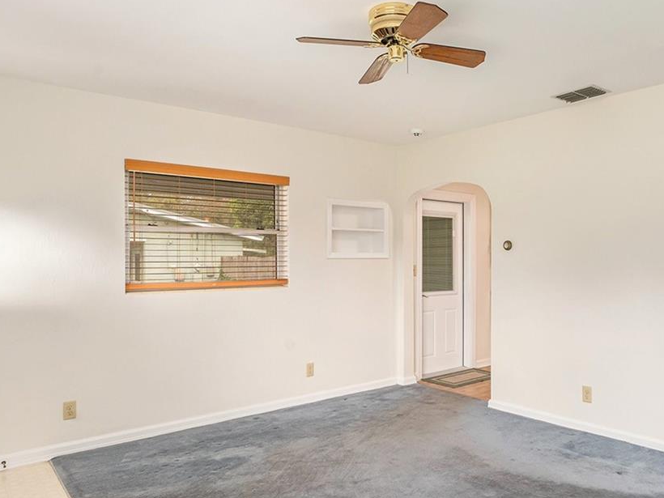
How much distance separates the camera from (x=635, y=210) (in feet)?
12.3

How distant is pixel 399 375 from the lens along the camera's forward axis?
19.3 feet

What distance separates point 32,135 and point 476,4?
311 cm

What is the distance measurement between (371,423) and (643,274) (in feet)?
7.97

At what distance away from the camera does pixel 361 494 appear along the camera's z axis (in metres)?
3.18

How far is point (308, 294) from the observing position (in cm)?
530

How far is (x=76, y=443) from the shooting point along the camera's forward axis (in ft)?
13.8

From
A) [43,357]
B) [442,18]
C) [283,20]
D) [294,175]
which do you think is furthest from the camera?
[294,175]

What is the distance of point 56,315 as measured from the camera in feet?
13.6

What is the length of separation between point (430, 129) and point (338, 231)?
1335 mm

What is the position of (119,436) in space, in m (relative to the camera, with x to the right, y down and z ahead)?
(-1.50, 1.38, 4.35)

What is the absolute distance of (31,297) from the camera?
13.4ft

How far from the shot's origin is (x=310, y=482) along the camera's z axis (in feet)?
11.1

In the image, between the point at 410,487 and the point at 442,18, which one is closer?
the point at 442,18

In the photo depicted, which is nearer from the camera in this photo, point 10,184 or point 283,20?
point 283,20

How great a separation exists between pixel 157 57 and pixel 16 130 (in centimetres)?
122

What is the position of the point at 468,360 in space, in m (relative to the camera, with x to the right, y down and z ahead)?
(1.73, 1.39, 6.68)

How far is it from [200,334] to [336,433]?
54.1 inches

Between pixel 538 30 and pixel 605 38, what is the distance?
0.41 meters

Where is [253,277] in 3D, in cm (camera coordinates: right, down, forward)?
(-64, 25, 504)

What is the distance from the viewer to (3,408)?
3979 millimetres

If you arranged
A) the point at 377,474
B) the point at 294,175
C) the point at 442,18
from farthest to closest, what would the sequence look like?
the point at 294,175 > the point at 377,474 > the point at 442,18

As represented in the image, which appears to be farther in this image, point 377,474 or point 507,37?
point 377,474
